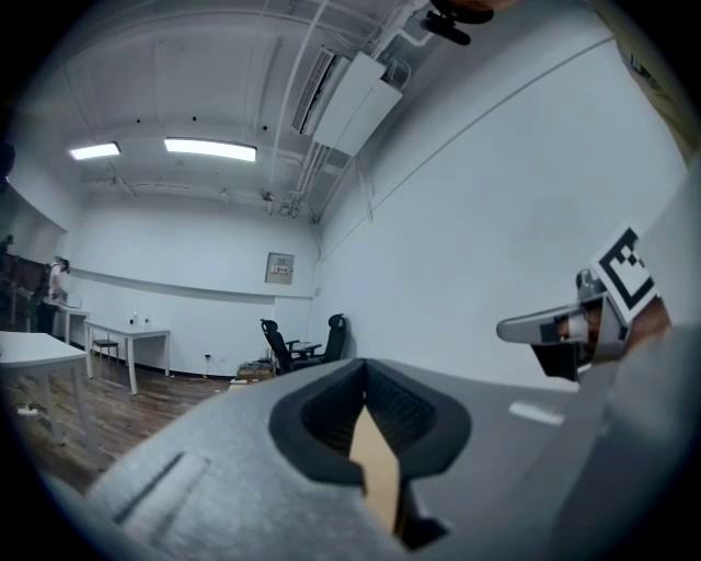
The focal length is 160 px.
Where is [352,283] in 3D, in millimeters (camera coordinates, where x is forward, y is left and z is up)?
(1764, 46, -48)

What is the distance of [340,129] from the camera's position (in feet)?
4.162

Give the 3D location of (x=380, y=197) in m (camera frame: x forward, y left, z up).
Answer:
(1.441, -0.225, 0.756)

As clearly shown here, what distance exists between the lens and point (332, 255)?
7.788 feet

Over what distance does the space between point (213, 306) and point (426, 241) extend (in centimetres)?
295.7

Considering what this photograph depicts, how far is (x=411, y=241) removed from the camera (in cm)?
107.4

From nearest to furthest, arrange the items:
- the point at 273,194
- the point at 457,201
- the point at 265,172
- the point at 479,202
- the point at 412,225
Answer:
the point at 479,202 → the point at 457,201 → the point at 412,225 → the point at 265,172 → the point at 273,194

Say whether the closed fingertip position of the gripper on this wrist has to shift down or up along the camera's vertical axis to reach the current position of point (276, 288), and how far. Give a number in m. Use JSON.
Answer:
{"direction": "down", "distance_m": 0.111}

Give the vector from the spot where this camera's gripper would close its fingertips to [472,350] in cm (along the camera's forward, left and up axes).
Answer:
(52.5, -52.6, -27.6)

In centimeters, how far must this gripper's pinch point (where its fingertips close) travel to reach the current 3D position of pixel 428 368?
94.0

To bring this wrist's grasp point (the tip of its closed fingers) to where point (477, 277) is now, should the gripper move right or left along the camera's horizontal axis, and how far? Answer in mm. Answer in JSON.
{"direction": "right", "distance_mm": 551}

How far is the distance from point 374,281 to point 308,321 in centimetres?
174.3

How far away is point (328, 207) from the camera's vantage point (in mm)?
2652

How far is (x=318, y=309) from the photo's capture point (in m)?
2.656

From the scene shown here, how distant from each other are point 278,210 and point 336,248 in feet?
4.899

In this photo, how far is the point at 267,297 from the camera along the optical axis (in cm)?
251.5

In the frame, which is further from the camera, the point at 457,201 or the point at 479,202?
the point at 457,201

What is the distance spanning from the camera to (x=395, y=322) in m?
1.121

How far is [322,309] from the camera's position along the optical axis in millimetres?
2474

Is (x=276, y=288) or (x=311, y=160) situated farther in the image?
(x=276, y=288)

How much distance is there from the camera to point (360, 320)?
1533mm

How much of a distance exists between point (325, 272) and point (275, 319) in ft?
3.677

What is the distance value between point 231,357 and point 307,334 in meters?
1.284

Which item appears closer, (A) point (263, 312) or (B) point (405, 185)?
(B) point (405, 185)

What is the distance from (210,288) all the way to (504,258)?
3.240 meters

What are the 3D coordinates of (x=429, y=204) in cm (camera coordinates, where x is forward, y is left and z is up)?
(95.0, -46.7, 47.4)

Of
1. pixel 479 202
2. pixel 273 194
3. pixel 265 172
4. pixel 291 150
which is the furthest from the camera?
pixel 273 194
